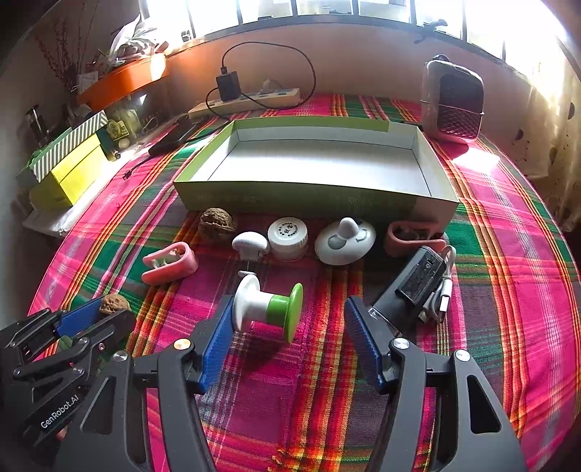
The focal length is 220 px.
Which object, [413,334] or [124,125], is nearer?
[413,334]

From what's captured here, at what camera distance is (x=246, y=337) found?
4.90 inches

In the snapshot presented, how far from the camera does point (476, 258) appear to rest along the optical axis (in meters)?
0.135

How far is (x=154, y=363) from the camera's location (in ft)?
0.209

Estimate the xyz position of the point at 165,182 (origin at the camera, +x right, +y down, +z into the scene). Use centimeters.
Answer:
(-16.4, -8.0, 25.5)

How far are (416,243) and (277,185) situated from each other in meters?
0.106

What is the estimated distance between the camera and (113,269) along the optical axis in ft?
0.561

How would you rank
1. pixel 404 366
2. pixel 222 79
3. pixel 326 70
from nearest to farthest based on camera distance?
pixel 404 366 → pixel 222 79 → pixel 326 70

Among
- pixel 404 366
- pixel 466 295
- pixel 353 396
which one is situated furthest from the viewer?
pixel 466 295

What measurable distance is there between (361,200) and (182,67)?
0.643 meters

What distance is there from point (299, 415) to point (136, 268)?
17.6 centimetres

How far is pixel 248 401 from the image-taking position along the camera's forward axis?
9.9cm

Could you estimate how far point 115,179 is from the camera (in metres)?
0.304

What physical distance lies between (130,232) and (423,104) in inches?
16.82

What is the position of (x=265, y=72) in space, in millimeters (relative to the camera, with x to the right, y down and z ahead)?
(-58, -426, 435)

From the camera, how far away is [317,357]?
11.3 cm

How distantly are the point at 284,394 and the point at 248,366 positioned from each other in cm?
2.6

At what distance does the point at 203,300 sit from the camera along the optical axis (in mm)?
143

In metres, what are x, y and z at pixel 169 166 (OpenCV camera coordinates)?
(-0.177, -0.114, 0.284)

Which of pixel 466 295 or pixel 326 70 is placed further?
pixel 326 70

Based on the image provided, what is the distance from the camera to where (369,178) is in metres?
0.206

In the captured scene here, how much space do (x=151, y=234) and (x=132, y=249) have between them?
2.7 cm
